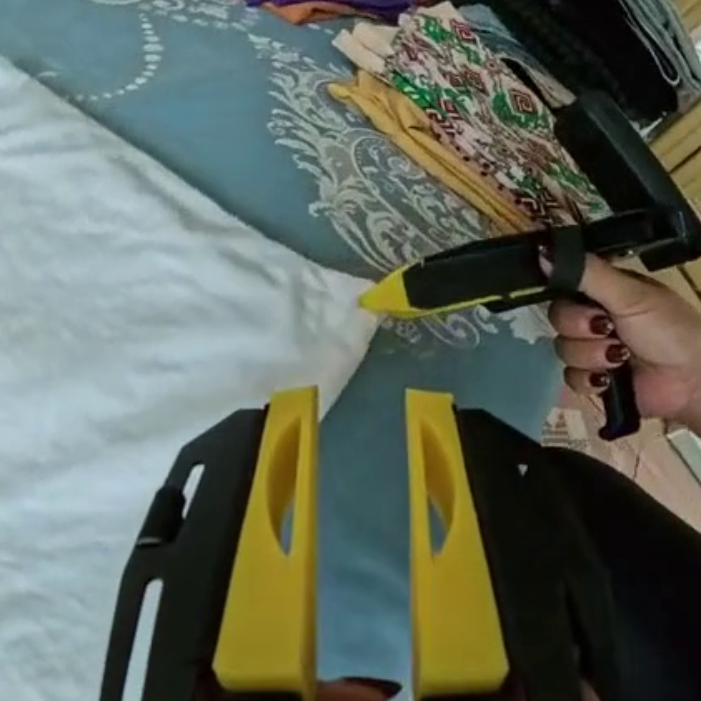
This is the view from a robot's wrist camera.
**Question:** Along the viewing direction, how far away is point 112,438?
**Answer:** Around 255 millimeters

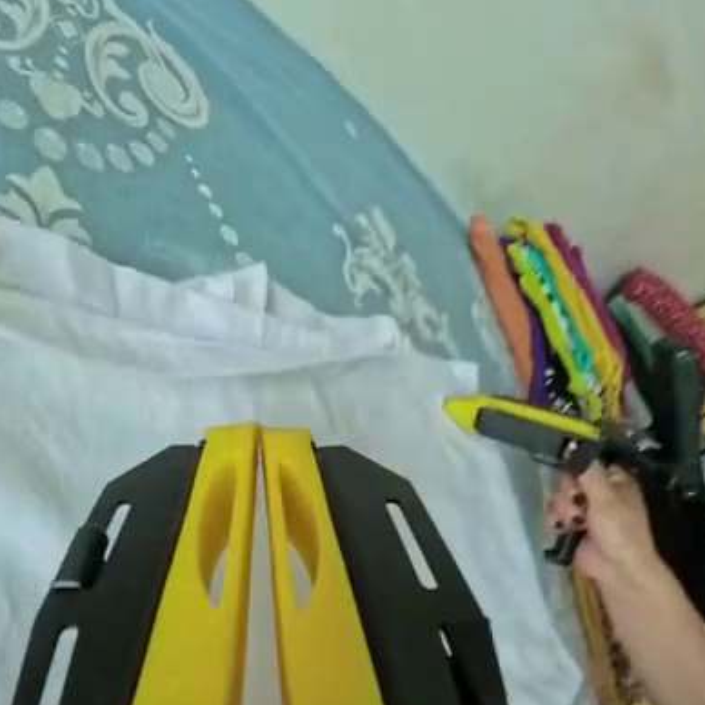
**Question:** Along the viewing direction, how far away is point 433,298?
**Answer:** Around 820 millimeters

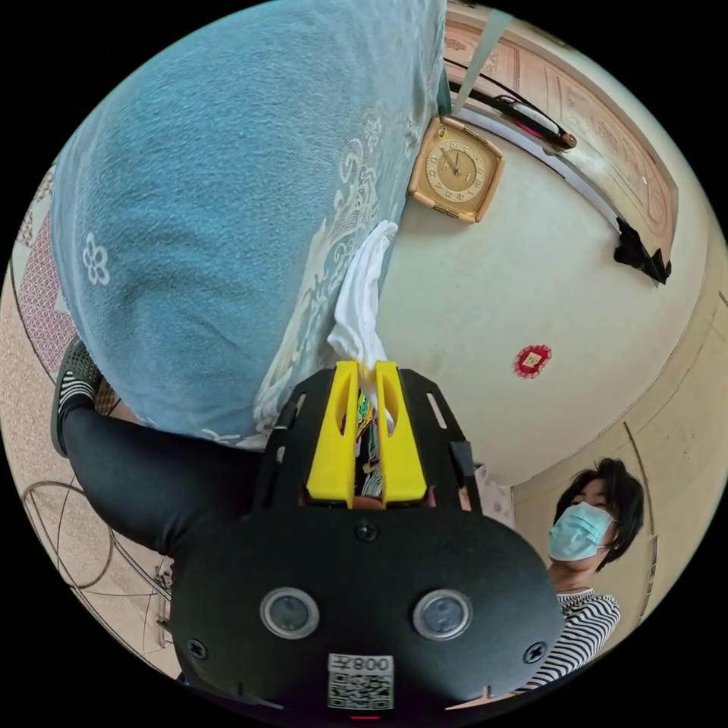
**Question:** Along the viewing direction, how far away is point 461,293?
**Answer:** Around 1314 millimeters

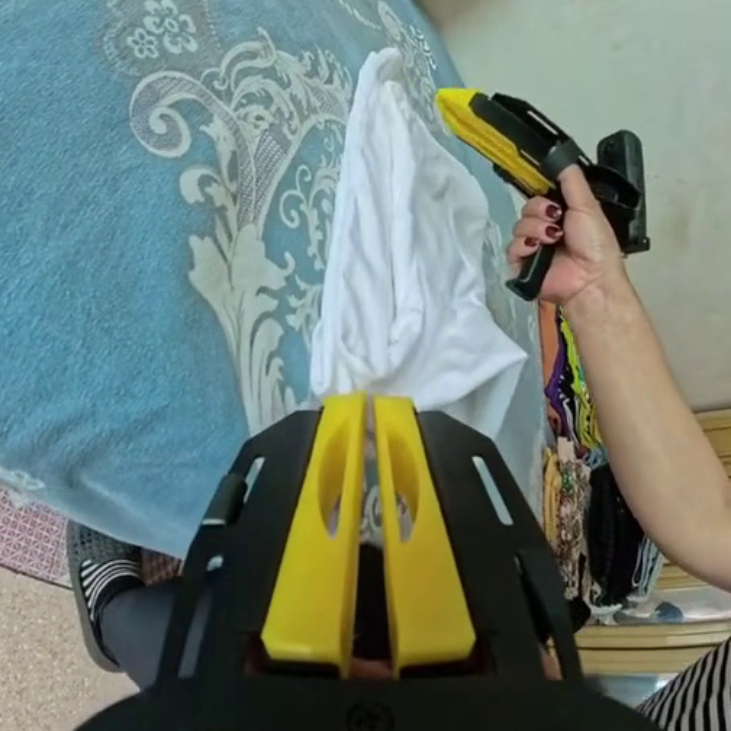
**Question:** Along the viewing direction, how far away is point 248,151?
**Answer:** Around 273 millimeters

